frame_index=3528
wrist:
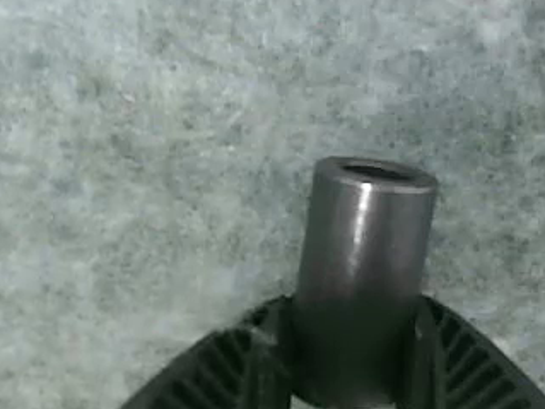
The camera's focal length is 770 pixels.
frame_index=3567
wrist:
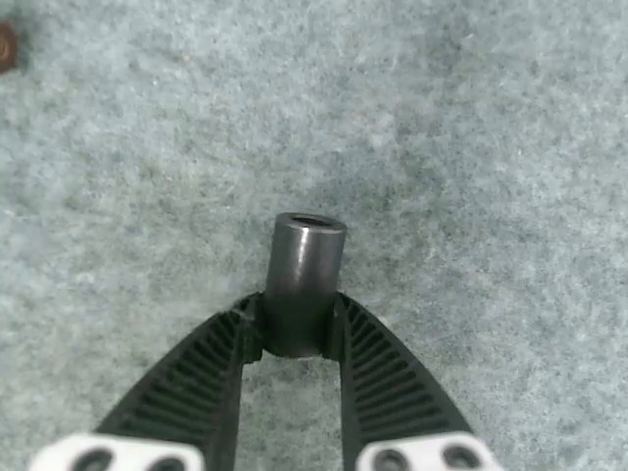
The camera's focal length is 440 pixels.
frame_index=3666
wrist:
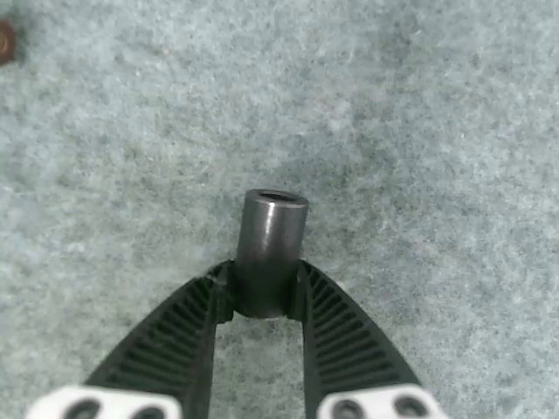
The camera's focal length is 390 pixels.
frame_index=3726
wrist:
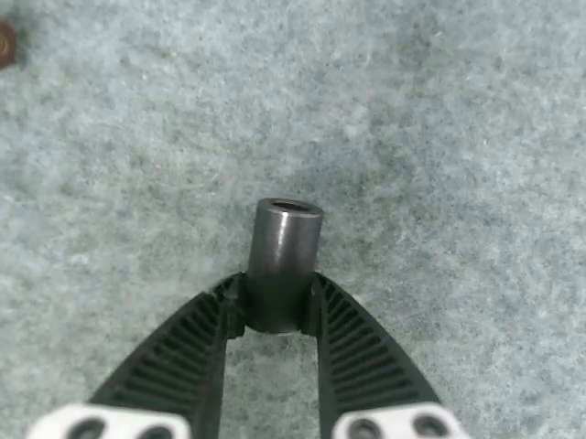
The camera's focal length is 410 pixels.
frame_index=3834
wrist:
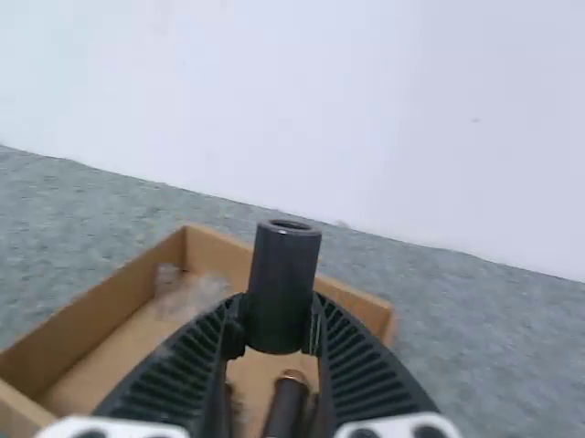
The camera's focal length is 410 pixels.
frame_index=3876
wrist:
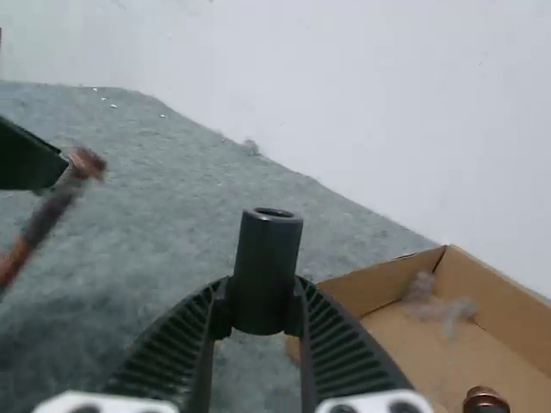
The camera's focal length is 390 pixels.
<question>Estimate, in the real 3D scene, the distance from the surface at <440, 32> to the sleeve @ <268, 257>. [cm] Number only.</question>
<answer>35.5</answer>
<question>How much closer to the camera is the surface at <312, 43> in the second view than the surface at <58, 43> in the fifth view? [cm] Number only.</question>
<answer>23.9</answer>
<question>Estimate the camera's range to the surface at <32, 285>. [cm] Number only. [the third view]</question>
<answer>12.7</answer>
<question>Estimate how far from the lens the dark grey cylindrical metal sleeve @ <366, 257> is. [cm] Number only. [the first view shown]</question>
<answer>11.5</answer>
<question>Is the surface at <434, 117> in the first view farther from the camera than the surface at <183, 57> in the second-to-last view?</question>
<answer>No.</answer>
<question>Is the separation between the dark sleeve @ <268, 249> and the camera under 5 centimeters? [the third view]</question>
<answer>No.</answer>
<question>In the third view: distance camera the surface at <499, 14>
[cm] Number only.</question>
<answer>15.2</answer>
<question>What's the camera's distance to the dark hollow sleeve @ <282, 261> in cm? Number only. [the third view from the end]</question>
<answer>11.5</answer>
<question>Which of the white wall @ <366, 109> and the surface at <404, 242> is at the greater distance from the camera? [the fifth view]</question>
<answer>surface at <404, 242></answer>
